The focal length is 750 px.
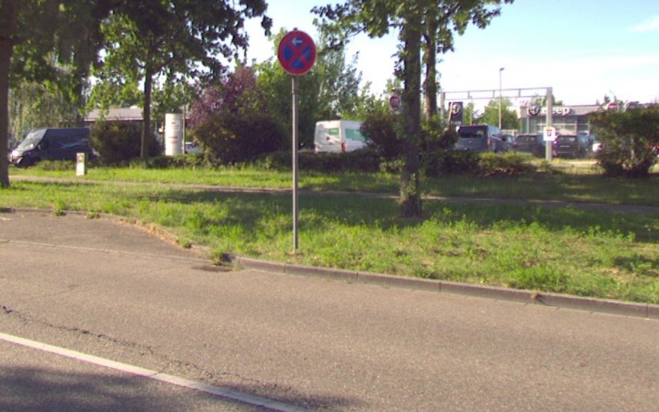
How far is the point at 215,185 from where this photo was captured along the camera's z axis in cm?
2232

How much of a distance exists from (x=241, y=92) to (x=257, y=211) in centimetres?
3209

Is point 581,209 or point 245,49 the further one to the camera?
point 245,49

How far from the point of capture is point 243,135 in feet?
84.7

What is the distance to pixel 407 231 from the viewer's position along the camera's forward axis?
450 inches

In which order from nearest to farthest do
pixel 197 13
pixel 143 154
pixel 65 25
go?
pixel 65 25
pixel 197 13
pixel 143 154

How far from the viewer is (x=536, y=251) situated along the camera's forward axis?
32.0ft

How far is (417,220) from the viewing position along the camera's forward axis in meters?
12.6

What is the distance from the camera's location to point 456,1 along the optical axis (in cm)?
1224

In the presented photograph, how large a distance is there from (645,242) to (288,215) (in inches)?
222

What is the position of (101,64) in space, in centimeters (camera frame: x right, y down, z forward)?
(-538, -323, 1697)

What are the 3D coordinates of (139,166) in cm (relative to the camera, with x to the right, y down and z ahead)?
(-747, -149, 2875)

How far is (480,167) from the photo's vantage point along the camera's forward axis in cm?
2194

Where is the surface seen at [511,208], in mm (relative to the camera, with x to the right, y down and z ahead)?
(3301, 2, 14488)

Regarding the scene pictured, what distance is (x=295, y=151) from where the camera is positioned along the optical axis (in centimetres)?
2741

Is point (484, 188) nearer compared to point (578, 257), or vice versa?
point (578, 257)

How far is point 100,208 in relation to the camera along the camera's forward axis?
15.2m

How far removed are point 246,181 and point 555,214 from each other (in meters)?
11.1

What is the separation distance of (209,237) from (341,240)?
92.1 inches

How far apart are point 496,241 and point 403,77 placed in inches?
141

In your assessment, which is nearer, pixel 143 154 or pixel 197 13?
pixel 197 13

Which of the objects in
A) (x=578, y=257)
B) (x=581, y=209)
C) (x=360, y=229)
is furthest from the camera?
(x=581, y=209)

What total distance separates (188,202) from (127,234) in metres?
4.17
